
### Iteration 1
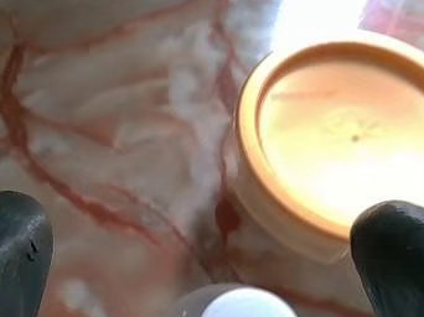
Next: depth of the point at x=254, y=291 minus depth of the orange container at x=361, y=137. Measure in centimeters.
approximately -13 cm
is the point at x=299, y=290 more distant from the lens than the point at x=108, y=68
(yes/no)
no

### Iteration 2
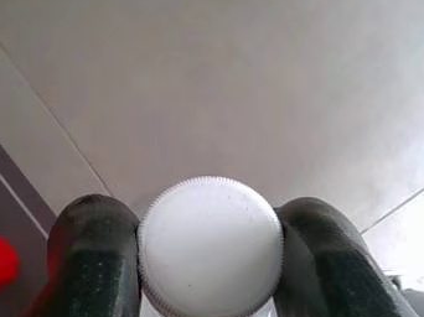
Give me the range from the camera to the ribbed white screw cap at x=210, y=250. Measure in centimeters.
approximately 9 cm

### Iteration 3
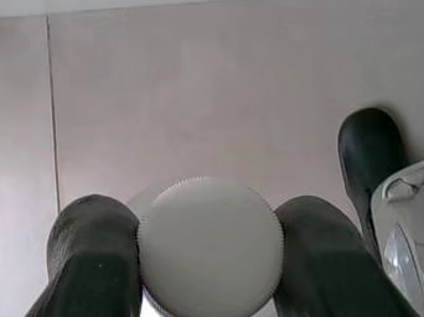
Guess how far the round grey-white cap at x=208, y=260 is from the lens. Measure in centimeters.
approximately 9 cm

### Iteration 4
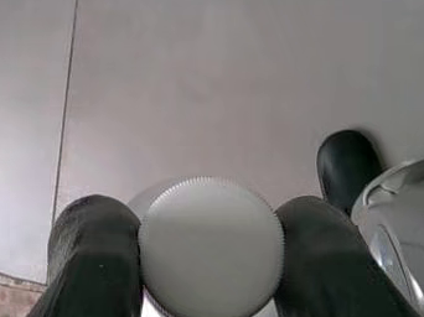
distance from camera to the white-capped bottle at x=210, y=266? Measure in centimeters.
approximately 8 cm
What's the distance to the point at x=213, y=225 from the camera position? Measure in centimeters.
approximately 9 cm

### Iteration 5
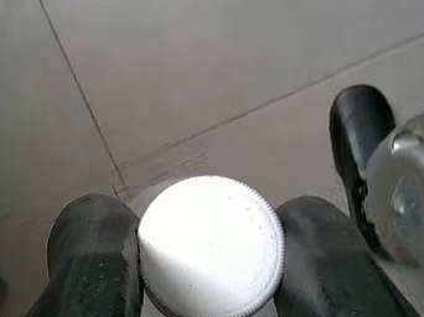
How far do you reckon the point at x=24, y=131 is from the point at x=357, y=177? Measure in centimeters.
approximately 44 cm
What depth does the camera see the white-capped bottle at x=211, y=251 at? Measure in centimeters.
approximately 9 cm
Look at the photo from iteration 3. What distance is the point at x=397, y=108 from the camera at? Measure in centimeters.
approximately 61 cm
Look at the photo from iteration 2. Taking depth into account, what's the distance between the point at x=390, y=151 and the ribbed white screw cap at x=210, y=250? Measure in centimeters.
approximately 60 cm
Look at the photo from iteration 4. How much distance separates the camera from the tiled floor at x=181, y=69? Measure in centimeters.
approximately 66 cm
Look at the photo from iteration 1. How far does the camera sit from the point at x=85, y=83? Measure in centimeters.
approximately 34 cm
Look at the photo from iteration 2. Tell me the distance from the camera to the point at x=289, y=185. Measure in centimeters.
approximately 65 cm
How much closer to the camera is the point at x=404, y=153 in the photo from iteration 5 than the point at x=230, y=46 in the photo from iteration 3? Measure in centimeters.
33 cm
